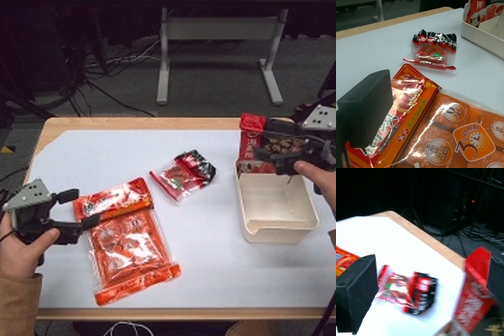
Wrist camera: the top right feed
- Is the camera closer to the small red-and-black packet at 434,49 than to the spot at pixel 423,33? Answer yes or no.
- Yes.
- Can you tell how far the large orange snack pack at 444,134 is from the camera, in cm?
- 21.4 cm.
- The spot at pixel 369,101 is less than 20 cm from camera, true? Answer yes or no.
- Yes.
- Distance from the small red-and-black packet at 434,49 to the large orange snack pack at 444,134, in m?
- 0.214 m.
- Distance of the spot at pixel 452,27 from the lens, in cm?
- 50.7 cm.
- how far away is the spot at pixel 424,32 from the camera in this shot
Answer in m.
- 0.427 m.
